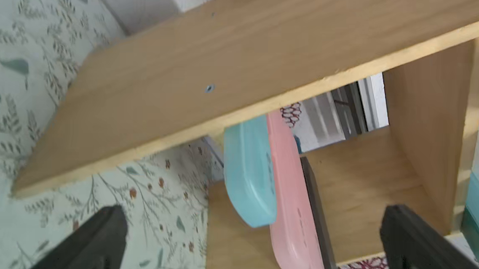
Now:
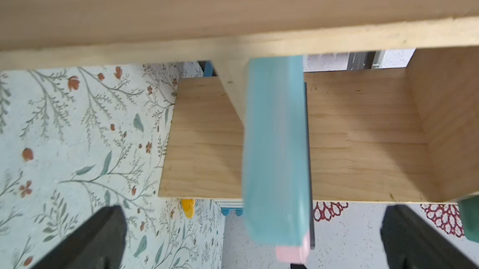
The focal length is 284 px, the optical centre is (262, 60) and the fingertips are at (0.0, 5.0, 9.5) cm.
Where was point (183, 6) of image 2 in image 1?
[190, 115]
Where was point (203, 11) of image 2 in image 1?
[198, 115]
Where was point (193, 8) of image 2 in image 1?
[195, 115]
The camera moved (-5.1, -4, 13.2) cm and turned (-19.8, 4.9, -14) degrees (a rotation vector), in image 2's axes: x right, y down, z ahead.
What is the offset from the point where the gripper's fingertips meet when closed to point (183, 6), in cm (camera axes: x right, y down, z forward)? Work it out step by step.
Same point in image 1: (190, 115)
Lens distortion: small, but non-square pixels can throw off triangulation
Depth by eye: about 10.4 cm
Right of the camera = (x - centre x) * depth / focal length = (183 - 262) * 10.4 / 284 = -2.9 cm
Down from the camera = (y - centre y) * depth / focal length = (6 - 60) * 10.4 / 284 = -2.0 cm
From the fingertips = (right, down, depth) - fingertips = (-2.9, -2.0, 10.4) - (0.0, 5.0, 9.5) = (-2.9, -7.0, 0.9) cm
If I closed now, would that point be between the fingertips? no
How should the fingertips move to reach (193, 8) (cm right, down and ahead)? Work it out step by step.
Same point in image 1: (195, 115)
Lens distortion: small, but non-square pixels can throw off triangulation
Depth by eye: about 10.2 cm
Right of the camera = (x - centre x) * depth / focal length = (193 - 262) * 10.2 / 284 = -2.5 cm
Down from the camera = (y - centre y) * depth / focal length = (8 - 60) * 10.2 / 284 = -1.9 cm
From the fingertips = (right, down, depth) - fingertips = (-2.5, -1.9, 10.2) - (0.0, 5.0, 9.5) = (-2.5, -6.9, 0.7) cm
If I closed now, would that point be between the fingertips? no
